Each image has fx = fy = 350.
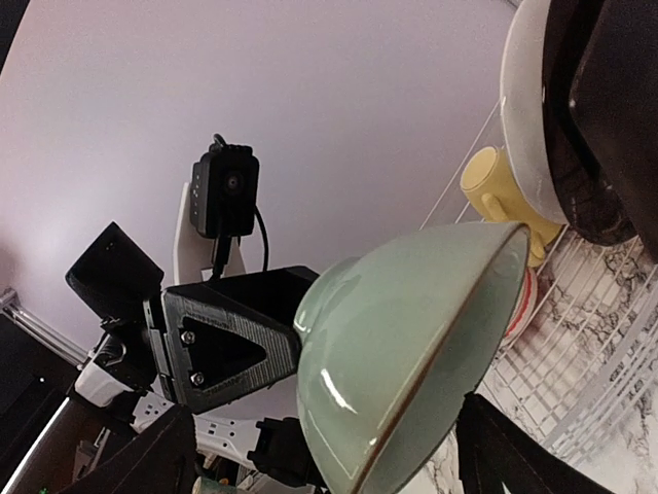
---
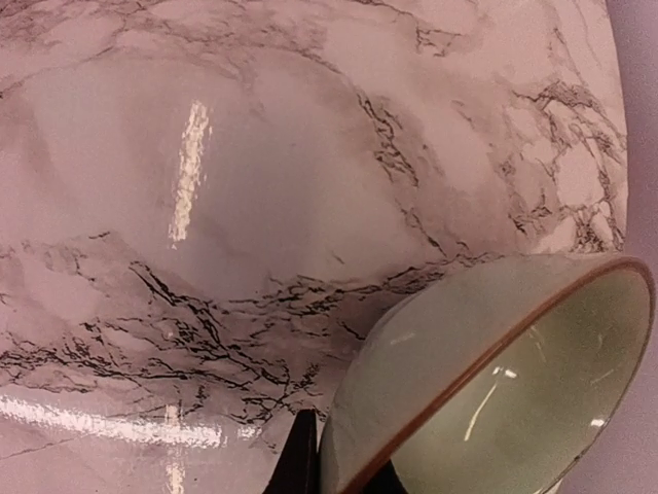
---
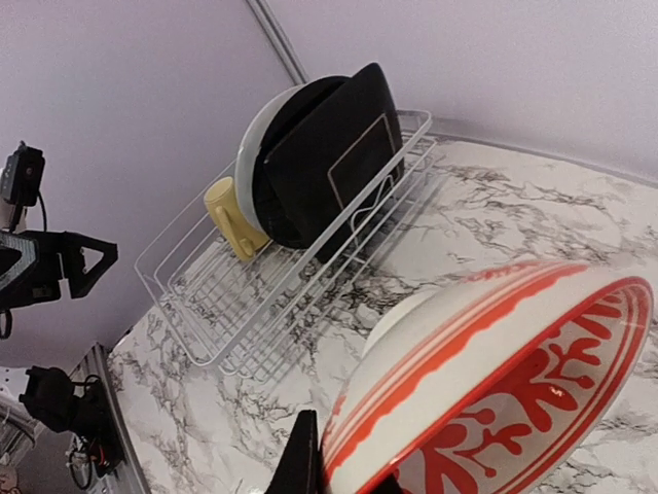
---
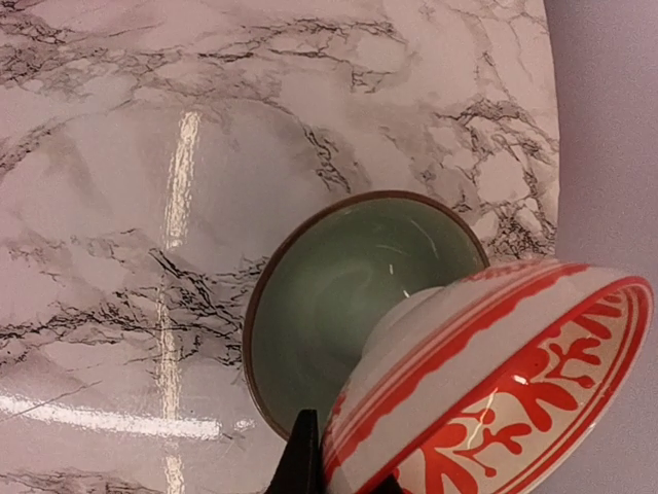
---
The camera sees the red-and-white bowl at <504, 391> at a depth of 11.5 centimetres.
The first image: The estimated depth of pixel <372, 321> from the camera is 8.5 centimetres.
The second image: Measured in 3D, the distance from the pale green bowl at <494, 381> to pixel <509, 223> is 7.5 centimetres.
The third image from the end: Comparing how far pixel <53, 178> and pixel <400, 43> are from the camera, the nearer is pixel <53, 178>.
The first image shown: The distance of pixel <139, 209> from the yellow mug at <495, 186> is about 52.1 centimetres.
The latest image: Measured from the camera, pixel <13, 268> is 14.1 centimetres away.
